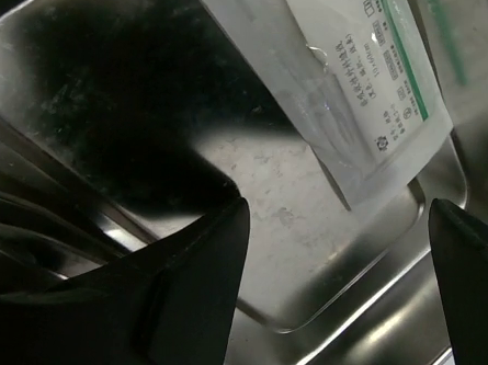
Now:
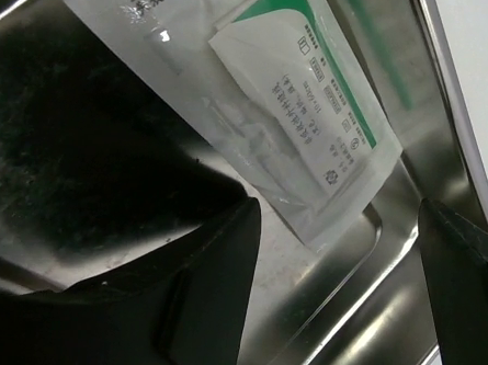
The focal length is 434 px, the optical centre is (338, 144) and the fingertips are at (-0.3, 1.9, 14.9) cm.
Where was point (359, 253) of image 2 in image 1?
[399, 228]
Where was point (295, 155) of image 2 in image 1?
[350, 115]
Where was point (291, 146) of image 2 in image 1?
[347, 106]
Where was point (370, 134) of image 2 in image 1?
[422, 106]
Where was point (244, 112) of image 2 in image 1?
[306, 66]
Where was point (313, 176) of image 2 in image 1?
[365, 140]
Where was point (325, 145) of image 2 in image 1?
[379, 110]
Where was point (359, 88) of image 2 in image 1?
[416, 57]
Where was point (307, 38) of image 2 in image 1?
[372, 1]
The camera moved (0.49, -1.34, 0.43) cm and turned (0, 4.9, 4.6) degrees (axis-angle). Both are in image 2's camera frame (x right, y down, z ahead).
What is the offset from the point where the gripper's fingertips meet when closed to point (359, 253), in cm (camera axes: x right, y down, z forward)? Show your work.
Same point in image 1: (399, 228)
Lens distortion: small
Corrected for the turn = (399, 228) rotated by (0, -4.9, -4.6) degrees = (368, 224)
Parallax in y = 224 - 253 = -29 px
Pixels from centre = 224 - 144 = 80 px
Depth = (focal length * move down - pixels from centre * move ahead) / parallax = (434 * (-1.34) - 80 * 0.43) / (-29) = (-581.56 - 34.4) / (-29) = -615.96 / (-29) = 21.2 cm
Right of the camera = (x - centre x) * depth / focal length = (359 - 338) * 21.2 / 434 = 1.0 cm
Down from the camera = (y - centre y) * depth / focal length = (253 - 144) * 21.2 / 434 = 5.3 cm
From the fingertips = (right, down, depth) - fingertips = (1.0, 5.3, 21.2) - (-0.3, 1.9, 14.9) = (1.3, 3.4, 6.3) cm
Is that point where the fingertips would close? no
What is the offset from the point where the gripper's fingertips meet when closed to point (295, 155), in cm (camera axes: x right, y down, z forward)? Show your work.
Same point in image 1: (350, 115)
Lens distortion: small
Corrected for the turn = (350, 115) rotated by (0, -4.9, -4.6) degrees = (311, 116)
Parallax in y = 116 - 155 = -39 px
Pixels from centre = 116 - 144 = -28 px
Depth = (focal length * move down - pixels from centre * move ahead) / parallax = (434 * (-1.34) - (-28) * 0.43) / (-39) = (-581.56 - (-12.04)) / (-39) = -569.52 / (-39) = 14.6 cm
Right of the camera = (x - centre x) * depth / focal length = (295 - 338) * 14.6 / 434 = -1.4 cm
Down from the camera = (y - centre y) * depth / focal length = (155 - 144) * 14.6 / 434 = 0.4 cm
From the fingertips = (right, down, depth) - fingertips = (-1.4, 0.4, 14.6) - (-0.3, 1.9, 14.9) = (-1.1, -1.5, -0.3) cm
Is that point where the fingertips would close? maybe
